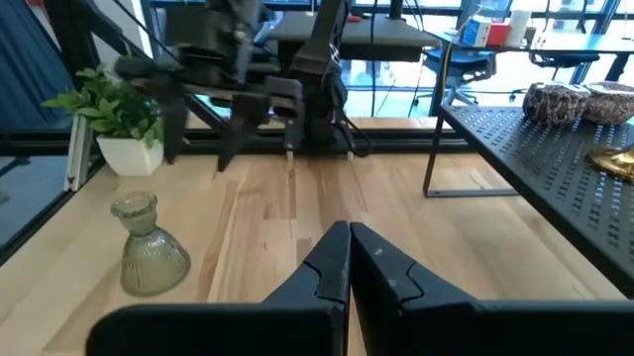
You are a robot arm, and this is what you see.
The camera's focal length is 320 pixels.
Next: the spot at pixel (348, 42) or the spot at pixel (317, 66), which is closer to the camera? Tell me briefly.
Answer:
Looks like the spot at pixel (317, 66).
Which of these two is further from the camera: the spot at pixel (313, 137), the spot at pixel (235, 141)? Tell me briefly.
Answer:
Probably the spot at pixel (313, 137).
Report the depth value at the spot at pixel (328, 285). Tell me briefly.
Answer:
About 0.063m from the camera.
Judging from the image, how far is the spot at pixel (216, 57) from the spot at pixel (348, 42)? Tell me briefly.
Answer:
0.628m
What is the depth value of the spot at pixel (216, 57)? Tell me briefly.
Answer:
It's 0.301m away.
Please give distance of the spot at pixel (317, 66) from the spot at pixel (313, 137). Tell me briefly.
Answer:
Best guess: 0.131m.
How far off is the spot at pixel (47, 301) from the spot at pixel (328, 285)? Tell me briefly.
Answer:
Best guess: 0.374m.
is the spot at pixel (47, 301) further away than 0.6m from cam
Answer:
No
